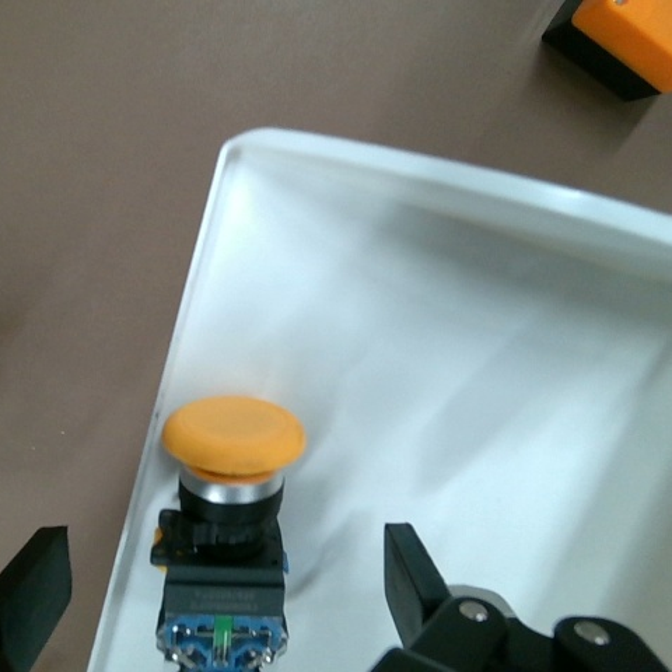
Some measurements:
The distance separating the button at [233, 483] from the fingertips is 1.8 in.
